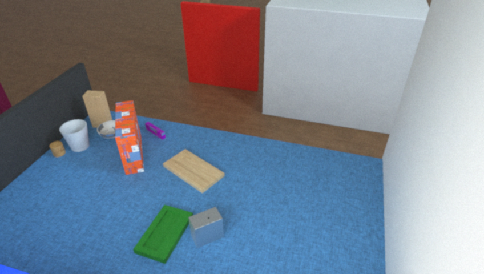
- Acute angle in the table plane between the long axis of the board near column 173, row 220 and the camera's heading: 20°
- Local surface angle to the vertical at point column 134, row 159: 0°
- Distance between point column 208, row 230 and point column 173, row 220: 12 cm
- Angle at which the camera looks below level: 38°
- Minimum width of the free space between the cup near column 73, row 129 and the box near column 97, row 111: 7 cm
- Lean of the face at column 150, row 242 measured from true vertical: 89°
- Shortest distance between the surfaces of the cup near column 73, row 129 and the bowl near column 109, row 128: 3 cm
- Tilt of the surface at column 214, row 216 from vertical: 90°
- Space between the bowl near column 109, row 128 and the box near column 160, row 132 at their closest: 7 cm
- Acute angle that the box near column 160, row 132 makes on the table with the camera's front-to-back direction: 48°
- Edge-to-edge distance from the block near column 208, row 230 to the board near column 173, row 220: 2 cm
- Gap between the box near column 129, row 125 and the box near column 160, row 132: 3 cm
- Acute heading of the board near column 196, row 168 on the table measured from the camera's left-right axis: 41°
